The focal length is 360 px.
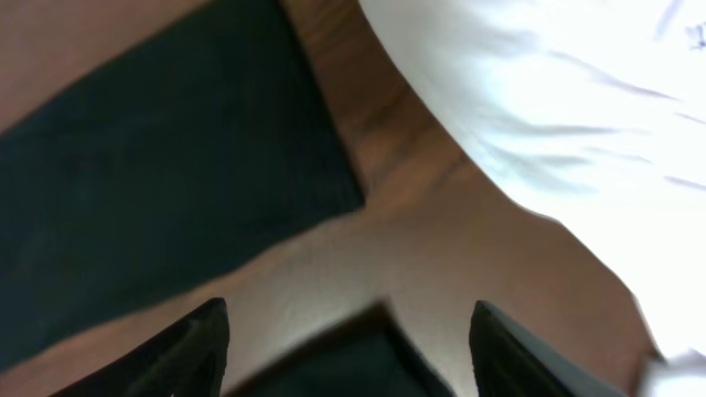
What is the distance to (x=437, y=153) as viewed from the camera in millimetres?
173

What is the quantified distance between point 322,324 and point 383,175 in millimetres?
83

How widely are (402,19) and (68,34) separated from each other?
17.6cm

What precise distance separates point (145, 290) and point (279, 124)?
11.8 cm

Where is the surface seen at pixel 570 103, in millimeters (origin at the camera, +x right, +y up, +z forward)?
(100, 42, 160)

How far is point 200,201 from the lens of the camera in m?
0.188

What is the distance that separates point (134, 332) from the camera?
0.652 feet

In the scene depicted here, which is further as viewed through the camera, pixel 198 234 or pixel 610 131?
pixel 198 234

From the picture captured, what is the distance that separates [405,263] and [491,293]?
0.044 metres

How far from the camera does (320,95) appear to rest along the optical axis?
0.580 feet

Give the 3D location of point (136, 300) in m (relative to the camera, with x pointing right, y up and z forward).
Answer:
(-0.118, -0.057, 0.197)

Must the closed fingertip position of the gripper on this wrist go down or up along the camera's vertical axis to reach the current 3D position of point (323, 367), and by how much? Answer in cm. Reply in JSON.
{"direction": "down", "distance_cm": 5.5}

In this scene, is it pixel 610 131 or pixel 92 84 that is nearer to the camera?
pixel 610 131

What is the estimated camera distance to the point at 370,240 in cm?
18.0

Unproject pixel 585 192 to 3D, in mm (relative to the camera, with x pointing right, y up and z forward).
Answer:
(108, 2, 164)

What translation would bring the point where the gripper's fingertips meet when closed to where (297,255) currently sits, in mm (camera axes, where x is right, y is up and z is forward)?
(-27, 5, 90)

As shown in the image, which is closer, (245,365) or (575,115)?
(575,115)

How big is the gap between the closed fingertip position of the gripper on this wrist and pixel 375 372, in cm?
10.7

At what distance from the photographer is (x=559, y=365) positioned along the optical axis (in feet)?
0.203

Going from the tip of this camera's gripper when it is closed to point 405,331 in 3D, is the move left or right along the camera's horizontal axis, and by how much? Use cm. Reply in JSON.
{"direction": "right", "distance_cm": 2.8}

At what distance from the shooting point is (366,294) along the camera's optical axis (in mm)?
182

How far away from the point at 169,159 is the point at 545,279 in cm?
20.0

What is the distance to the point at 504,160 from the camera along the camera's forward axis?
6.61 inches

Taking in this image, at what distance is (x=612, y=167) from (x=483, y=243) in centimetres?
6.6

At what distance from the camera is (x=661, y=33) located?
0.502 feet
